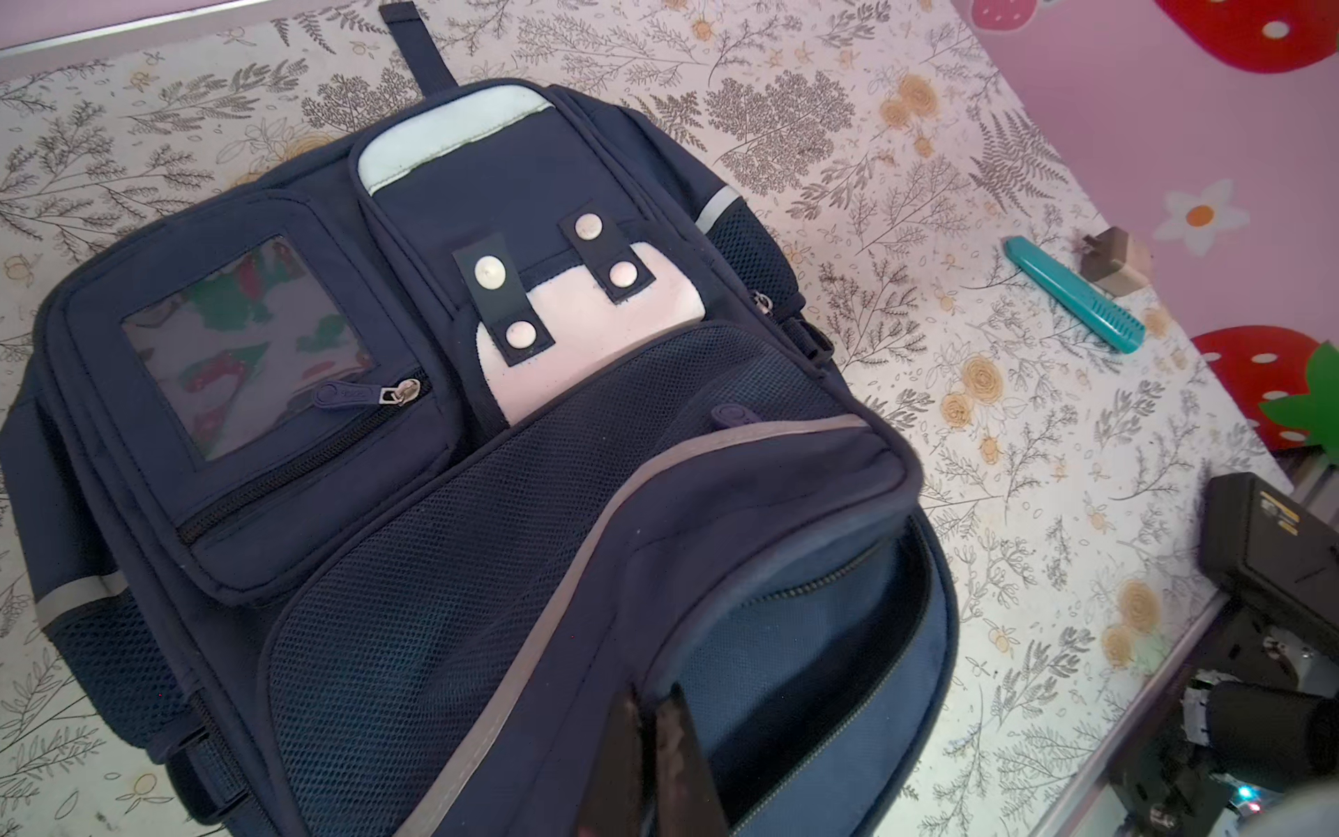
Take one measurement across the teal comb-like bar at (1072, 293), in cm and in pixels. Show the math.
True span ≈ 14.7 cm
Opposite edges: (1003, 242), (1140, 344)
Apparent span = √((1140 - 1003)² + (344 - 242)²) = 171 px
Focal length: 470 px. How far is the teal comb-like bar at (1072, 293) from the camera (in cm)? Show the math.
Depth = focal length · true span / apparent span = 470 · 14.7 / 171 = 40.4 cm
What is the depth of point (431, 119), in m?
0.265
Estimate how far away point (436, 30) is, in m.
0.347
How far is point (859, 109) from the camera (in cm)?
42.4
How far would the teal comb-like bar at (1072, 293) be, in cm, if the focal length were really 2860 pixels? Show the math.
Depth = focal length · true span / apparent span = 2860 · 14.7 / 171 = 245.9 cm
